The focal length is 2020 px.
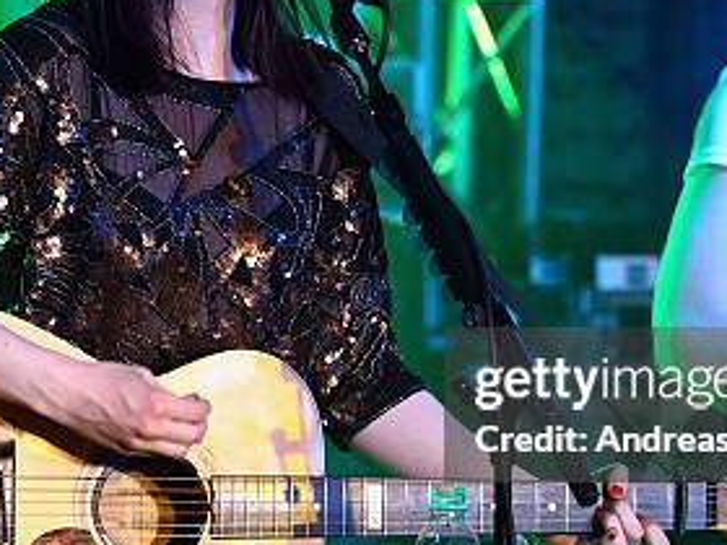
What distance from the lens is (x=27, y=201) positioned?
8.93 feet

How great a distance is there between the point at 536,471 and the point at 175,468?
514 mm

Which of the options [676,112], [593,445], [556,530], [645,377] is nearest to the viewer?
[556,530]

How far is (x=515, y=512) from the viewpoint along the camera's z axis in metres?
2.69

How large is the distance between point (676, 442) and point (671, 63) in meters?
2.00

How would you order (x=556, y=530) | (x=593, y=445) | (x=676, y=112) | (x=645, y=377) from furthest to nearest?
1. (x=676, y=112)
2. (x=645, y=377)
3. (x=593, y=445)
4. (x=556, y=530)

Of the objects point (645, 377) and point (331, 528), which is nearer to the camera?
point (331, 528)

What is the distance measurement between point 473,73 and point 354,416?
10.1ft

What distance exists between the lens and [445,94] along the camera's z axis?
5.88 meters

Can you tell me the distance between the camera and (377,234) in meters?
2.90

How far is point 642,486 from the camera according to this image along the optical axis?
277 cm

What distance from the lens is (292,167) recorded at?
282 cm

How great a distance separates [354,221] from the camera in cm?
286

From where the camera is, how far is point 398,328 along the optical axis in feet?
18.3

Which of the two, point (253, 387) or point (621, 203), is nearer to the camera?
point (253, 387)

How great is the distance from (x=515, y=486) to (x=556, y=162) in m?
3.16

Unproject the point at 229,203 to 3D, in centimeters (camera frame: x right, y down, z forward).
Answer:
(-18, -9, 278)

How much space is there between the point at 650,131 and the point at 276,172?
10.1 feet

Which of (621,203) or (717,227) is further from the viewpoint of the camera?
(621,203)

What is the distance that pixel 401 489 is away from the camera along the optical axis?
280 centimetres

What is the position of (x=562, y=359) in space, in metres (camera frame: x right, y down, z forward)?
(0.44, 0.19, 4.45)

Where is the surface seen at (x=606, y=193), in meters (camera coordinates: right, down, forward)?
(0.69, -0.22, 5.75)

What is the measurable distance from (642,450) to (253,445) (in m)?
1.37
